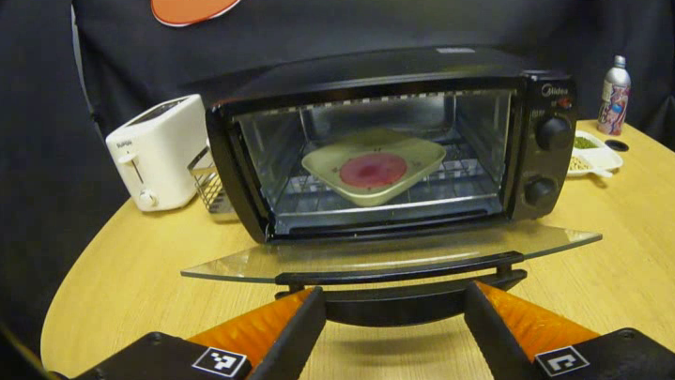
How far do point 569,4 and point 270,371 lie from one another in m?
0.820

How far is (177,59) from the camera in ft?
1.827

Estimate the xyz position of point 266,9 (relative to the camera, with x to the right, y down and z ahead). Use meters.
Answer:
(-0.169, -0.406, 0.501)

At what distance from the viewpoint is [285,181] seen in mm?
359

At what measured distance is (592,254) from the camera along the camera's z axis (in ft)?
0.742

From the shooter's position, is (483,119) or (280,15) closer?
(483,119)

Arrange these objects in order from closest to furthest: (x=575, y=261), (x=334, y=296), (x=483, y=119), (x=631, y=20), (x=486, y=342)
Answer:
(x=486, y=342), (x=334, y=296), (x=575, y=261), (x=483, y=119), (x=631, y=20)

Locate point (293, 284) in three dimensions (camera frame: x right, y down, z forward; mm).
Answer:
(-26, 59, 159)

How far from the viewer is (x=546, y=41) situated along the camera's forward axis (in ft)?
1.521

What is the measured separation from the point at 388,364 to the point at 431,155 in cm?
25.6

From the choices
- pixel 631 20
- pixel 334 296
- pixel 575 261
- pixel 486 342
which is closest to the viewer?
pixel 486 342

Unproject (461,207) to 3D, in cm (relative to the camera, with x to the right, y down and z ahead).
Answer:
(12.4, 2.2, 28.5)

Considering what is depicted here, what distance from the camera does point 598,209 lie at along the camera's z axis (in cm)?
27.2

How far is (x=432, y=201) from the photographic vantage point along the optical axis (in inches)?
11.54

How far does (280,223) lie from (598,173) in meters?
0.427

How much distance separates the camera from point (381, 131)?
0.402m

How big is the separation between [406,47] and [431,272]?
533 mm

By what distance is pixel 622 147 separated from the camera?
353 millimetres

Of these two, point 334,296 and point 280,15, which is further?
point 280,15

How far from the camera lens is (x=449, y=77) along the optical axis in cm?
20.6

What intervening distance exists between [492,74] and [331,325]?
0.279 m

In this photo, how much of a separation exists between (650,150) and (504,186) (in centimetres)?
43.5
